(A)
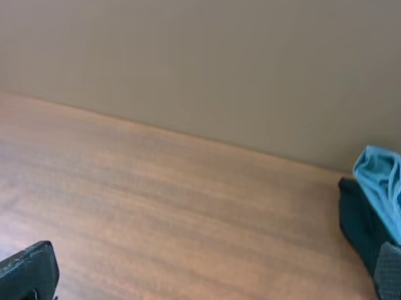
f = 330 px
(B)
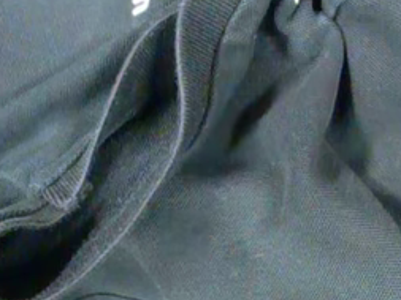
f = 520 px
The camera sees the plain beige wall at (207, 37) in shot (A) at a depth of 58.1 centimetres.
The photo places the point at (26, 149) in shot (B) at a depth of 20.6 centimetres.
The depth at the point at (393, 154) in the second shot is 16.5 centimetres.
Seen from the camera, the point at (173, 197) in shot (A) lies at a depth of 48.7 centimetres.
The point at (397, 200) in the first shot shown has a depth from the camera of 41.0 centimetres.
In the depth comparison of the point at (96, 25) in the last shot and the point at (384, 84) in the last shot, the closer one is the point at (384, 84) in the last shot.
